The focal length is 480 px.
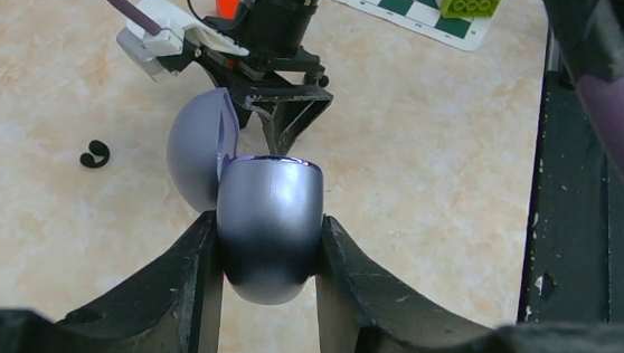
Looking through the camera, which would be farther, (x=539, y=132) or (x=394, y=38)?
(x=394, y=38)

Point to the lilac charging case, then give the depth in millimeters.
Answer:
(268, 217), 111 millimeters

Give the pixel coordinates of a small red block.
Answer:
(227,3)

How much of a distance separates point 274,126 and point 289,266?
28.9 centimetres

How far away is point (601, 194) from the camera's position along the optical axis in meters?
0.48

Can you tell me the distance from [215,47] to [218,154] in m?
0.23

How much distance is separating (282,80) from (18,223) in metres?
0.25

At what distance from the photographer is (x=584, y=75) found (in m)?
0.07

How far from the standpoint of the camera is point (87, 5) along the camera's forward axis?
54.6 cm

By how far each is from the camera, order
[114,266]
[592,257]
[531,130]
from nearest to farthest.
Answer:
1. [114,266]
2. [592,257]
3. [531,130]

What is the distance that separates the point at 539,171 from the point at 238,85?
0.32m

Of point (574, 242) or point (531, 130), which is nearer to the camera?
point (574, 242)

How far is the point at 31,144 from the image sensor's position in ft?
1.41

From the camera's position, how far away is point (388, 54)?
557 mm

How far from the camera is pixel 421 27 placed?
59.1 cm

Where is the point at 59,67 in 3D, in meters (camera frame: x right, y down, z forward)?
(-0.268, -0.116, 0.487)

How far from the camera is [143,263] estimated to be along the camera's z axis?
0.38 metres

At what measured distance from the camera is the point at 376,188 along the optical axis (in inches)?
17.85

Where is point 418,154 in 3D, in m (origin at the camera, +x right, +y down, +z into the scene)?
(0.102, -0.021, 0.482)
